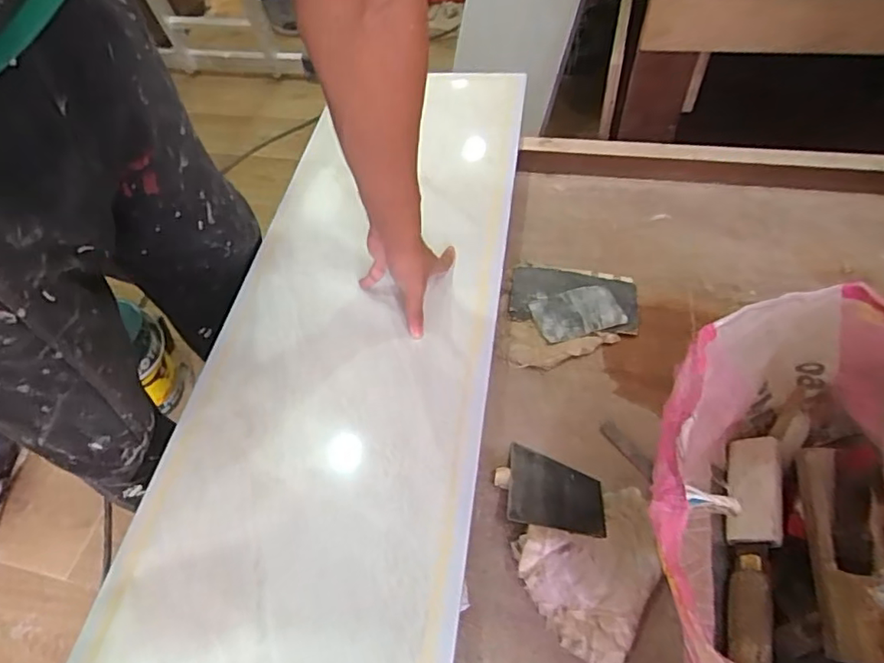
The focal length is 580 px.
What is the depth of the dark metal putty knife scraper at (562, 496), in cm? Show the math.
Opposite edges: (506, 491), (602, 491)
Physical span ≈ 10.1 cm
Span in pixels = 602 − 506 = 96 px
Distance = focal length × physical span ÷ span in pixels = 580 × 10.1 ÷ 96 = 61.0 cm
